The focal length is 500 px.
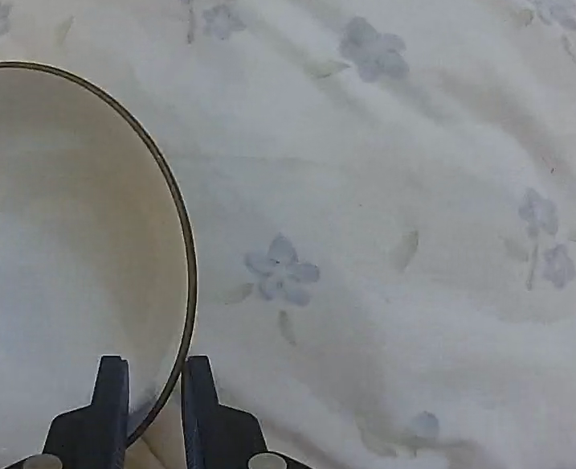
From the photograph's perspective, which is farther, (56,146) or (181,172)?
(181,172)

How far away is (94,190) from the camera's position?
14.0cm

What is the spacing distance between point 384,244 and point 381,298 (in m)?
0.016

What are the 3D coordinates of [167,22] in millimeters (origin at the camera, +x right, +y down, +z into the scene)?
(-38, -73, 155)

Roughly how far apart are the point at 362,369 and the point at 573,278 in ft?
0.253

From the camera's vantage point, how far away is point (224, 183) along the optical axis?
0.154 m

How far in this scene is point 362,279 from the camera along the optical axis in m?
0.150

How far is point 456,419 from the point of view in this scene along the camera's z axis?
0.146m

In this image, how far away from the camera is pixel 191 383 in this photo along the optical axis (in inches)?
4.09

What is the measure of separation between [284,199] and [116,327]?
0.212ft

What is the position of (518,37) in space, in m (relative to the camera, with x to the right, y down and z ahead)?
(0.082, -0.064, 0.146)

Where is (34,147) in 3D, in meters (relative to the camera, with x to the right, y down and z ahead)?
(-0.074, -0.027, 0.132)

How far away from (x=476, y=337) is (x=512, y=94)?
7.7 cm

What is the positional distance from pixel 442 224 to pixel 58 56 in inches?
5.59

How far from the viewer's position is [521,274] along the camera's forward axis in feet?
0.480

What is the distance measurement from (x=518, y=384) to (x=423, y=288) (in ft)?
0.154

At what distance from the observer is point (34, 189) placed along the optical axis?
0.139 meters

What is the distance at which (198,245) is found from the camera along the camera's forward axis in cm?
15.3

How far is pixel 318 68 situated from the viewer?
0.152m
